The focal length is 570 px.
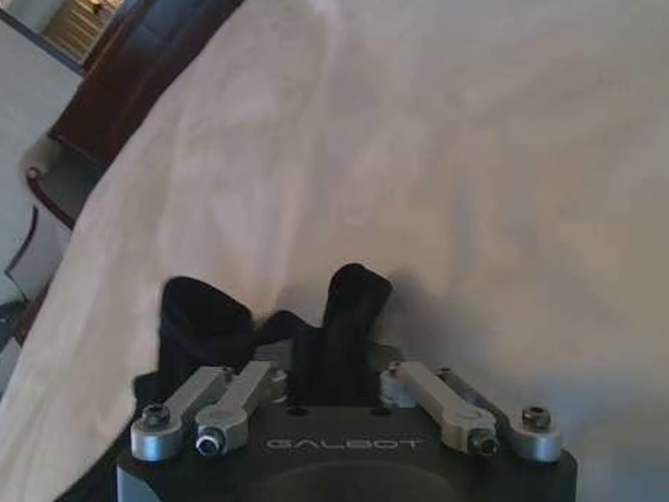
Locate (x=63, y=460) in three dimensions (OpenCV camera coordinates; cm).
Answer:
(-19.1, 14.8, 39.1)

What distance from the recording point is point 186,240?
46.3 centimetres

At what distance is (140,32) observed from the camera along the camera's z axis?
2530 mm

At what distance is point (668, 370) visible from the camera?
0.137 meters

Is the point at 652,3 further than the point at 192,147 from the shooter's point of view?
No

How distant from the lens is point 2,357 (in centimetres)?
309.2

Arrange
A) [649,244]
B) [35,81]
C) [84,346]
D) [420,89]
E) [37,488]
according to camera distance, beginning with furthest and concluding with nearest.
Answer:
[35,81], [84,346], [37,488], [420,89], [649,244]

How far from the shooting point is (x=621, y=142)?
0.599ft

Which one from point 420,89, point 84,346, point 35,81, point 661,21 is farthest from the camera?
point 35,81

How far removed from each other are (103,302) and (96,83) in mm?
2402

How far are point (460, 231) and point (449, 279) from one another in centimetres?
2.0

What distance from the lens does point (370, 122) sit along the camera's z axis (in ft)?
1.042

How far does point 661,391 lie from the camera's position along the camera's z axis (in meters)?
0.136

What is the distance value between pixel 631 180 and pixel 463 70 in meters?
0.122

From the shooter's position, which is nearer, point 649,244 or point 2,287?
point 649,244

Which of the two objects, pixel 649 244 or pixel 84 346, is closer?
pixel 649 244

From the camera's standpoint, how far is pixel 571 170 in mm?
192

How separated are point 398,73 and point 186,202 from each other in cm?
27.9

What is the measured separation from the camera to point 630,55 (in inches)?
7.88

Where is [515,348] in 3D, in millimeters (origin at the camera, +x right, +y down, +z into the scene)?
(53, 29, 173)

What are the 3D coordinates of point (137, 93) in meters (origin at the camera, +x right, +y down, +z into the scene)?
(-0.959, -0.764, 2.663)

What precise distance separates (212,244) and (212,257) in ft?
0.055

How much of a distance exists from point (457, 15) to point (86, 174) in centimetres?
297.7
